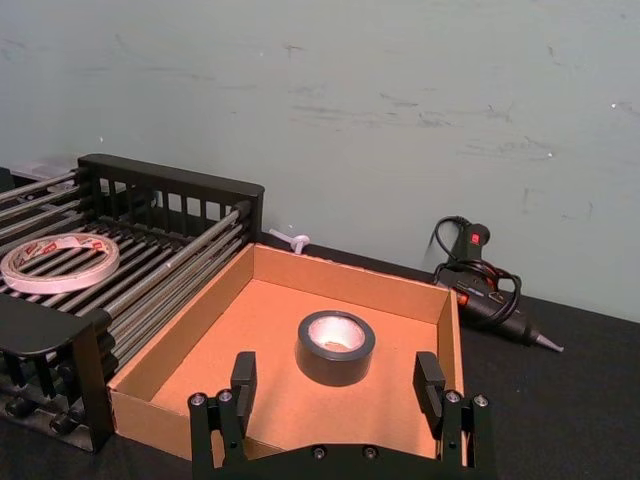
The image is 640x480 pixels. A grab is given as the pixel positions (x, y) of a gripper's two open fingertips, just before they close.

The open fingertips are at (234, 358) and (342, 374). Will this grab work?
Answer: No

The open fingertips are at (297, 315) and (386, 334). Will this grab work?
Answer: No

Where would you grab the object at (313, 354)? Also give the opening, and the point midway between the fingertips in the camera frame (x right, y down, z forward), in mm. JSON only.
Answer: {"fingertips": [[283, 345], [385, 363]], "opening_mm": 81, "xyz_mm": [9, 86, 310]}

